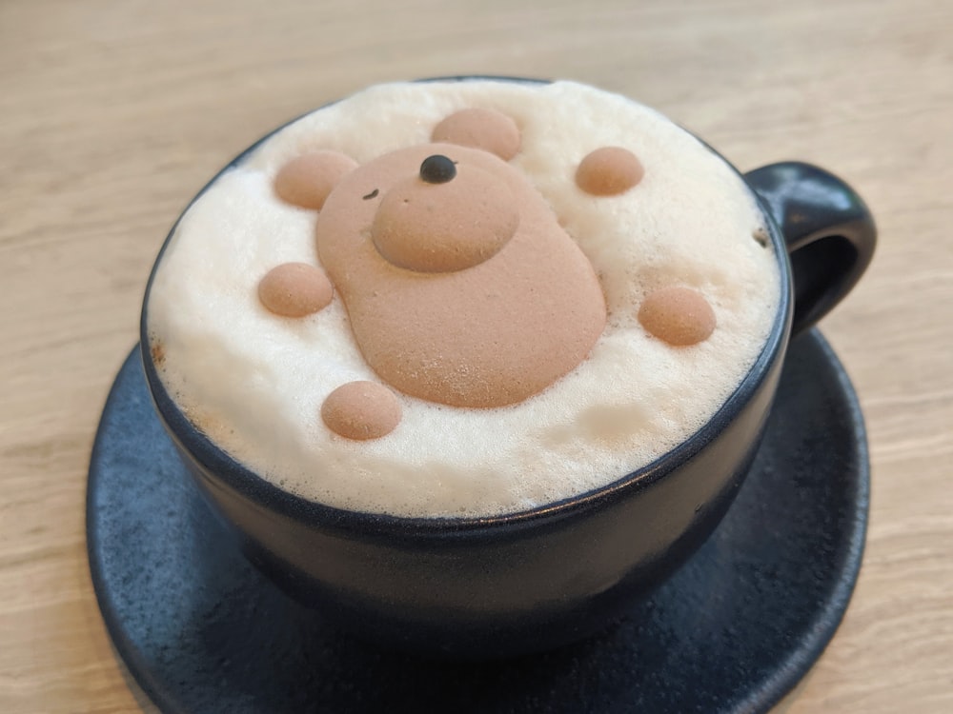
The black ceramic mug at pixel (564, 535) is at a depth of 0.193 m.
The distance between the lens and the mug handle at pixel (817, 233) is 0.234 m.
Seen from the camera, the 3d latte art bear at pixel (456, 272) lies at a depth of 0.218 m.
